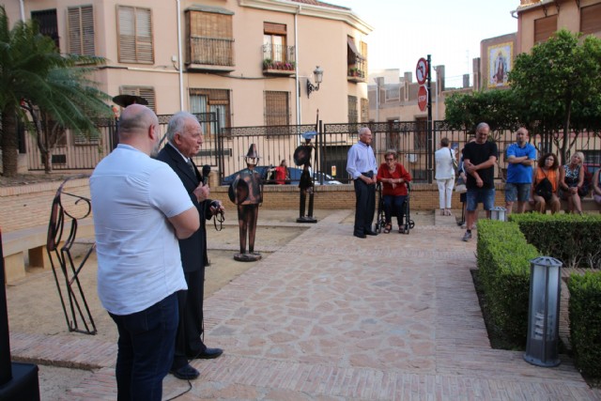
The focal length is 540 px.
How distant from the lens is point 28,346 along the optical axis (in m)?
4.80

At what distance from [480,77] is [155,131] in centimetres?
3793

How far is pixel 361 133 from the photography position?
954cm

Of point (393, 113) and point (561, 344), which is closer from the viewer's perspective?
point (561, 344)

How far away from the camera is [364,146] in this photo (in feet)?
31.3

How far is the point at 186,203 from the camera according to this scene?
2.83 m

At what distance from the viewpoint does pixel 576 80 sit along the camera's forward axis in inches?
420

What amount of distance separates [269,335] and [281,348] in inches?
12.9

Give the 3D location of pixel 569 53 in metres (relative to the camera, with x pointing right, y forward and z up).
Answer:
(5.34, 10.67, 2.93)

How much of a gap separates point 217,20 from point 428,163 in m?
12.8

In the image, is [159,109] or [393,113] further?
[393,113]

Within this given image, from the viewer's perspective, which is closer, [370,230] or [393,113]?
[370,230]

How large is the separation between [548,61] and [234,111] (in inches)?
584

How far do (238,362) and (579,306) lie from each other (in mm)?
2626

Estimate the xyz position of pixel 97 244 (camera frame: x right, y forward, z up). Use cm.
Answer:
(-109, 289, -24)

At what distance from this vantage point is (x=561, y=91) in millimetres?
10828

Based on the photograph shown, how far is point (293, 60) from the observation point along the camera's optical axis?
80.7ft

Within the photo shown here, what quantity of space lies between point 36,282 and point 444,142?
8.36 m

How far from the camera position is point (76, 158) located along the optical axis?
62.2ft

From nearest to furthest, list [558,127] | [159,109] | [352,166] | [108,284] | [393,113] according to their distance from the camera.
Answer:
1. [108,284]
2. [352,166]
3. [558,127]
4. [159,109]
5. [393,113]

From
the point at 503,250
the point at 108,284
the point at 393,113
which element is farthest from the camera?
the point at 393,113

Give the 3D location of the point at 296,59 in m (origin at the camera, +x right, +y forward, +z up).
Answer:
(-0.19, 24.66, 6.46)

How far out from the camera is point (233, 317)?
540 centimetres
